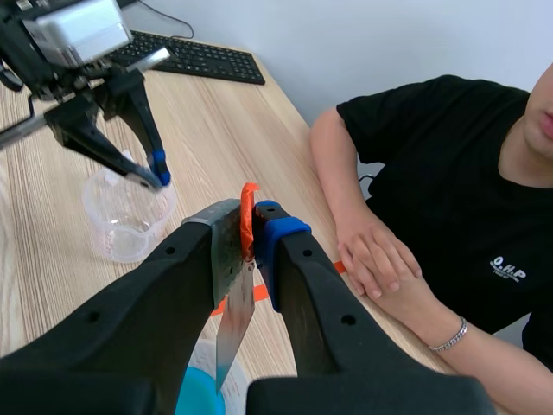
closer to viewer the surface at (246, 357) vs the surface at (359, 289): The surface at (246, 357).
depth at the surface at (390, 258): 481 millimeters.
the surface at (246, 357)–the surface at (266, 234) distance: 326 millimeters.
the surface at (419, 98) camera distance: 598 millimeters.
